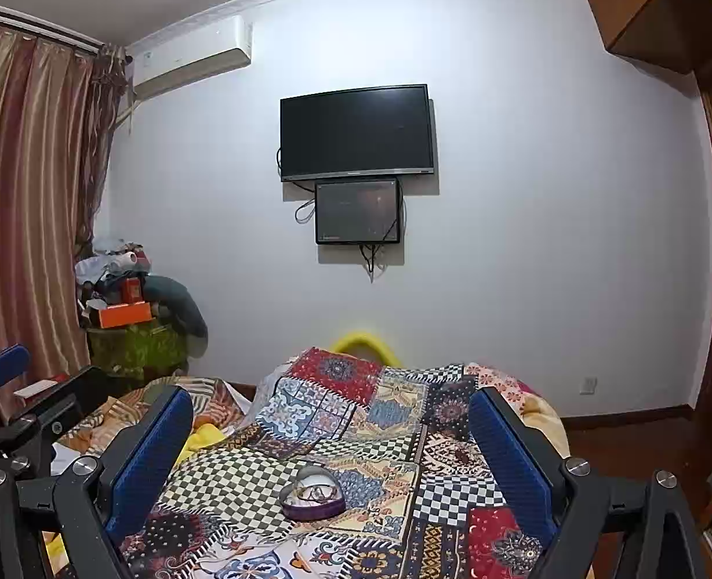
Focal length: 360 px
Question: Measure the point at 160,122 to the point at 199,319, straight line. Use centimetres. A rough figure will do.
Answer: 126 centimetres

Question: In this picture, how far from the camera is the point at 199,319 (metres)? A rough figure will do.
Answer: 1.82 metres

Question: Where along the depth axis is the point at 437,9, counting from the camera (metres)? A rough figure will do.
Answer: 1.42 metres

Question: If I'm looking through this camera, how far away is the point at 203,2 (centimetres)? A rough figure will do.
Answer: 154 centimetres

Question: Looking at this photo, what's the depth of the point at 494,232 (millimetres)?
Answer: 1545 millimetres

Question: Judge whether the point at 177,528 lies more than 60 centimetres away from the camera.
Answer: no

